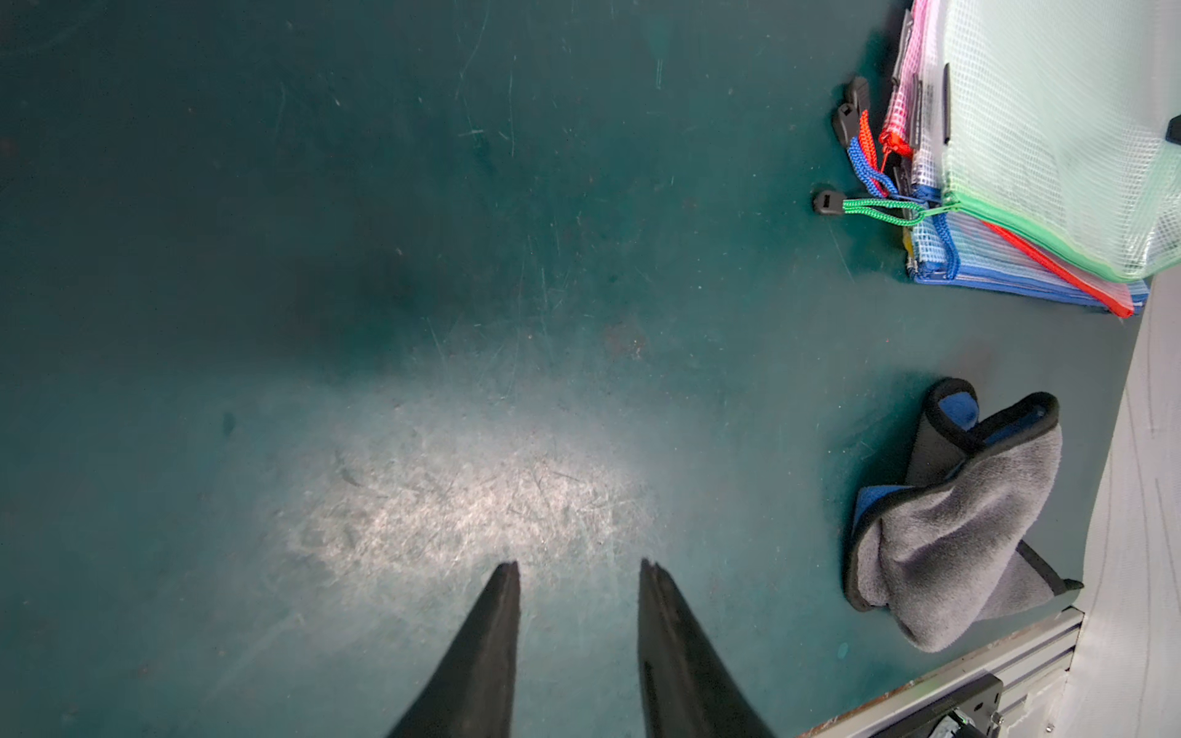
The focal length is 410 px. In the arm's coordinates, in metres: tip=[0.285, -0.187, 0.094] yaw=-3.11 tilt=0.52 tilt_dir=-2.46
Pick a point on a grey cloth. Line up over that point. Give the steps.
Grey cloth: at (941, 562)
Going straight down, the gripper lands at: (504, 461)
Error right in the picture ≈ 0.268 m
Error up in the picture ≈ -0.096 m
Picture right, in the arm's axes = (cos(yaw), sin(yaw)) = (cos(-3.11), sin(-3.11)) = (-1.000, -0.032)
Picture up, in the arm's axes = (-sin(yaw), cos(yaw)) = (0.032, -1.000)
Move = error right × picture right + error up × picture up = 0.268 × (-1.000, -0.032) + (-0.096) × (0.032, -1.000) = (-0.271, 0.087) m
Goal = tip + move = (0.285, -0.187) + (-0.271, 0.087) = (0.014, -0.100) m
Length of the move = √((-0.271)² + 0.087²) = 0.285 m
Lined up before moving (within 0.02 m)? 0.285 ≥ 0.02, so no
